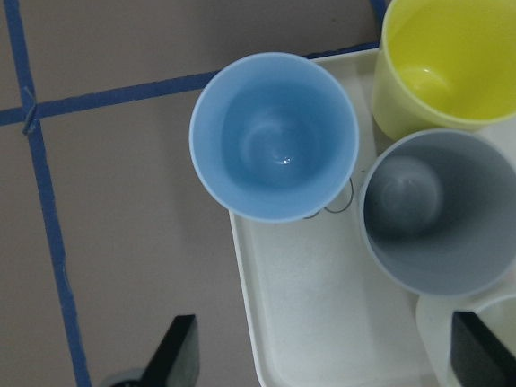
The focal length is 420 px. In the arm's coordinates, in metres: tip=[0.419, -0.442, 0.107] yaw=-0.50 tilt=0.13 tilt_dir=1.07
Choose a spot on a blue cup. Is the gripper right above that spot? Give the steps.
Blue cup: at (274, 136)
Where the gripper would land: (310, 264)
Error right in the image ≈ -0.022 m
Error up in the image ≈ 0.082 m
Image right, in the arm's axes = (cos(yaw), sin(yaw)) = (cos(-0.50), sin(-0.50)) = (0.878, -0.479)
Image up, in the arm's axes = (-sin(yaw), cos(yaw)) = (0.479, 0.878)
Move = error right × image right + error up × image up = -0.022 × (0.878, -0.479) + 0.082 × (0.479, 0.878) = (0.020, 0.083) m
Target = tip + move = (0.419, -0.442) + (0.020, 0.083) = (0.439, -0.359) m
Length of the move = √(0.020² + 0.083²) = 0.085 m
Lined up (within 0.02 m)? 0.085 ≥ 0.02, so no
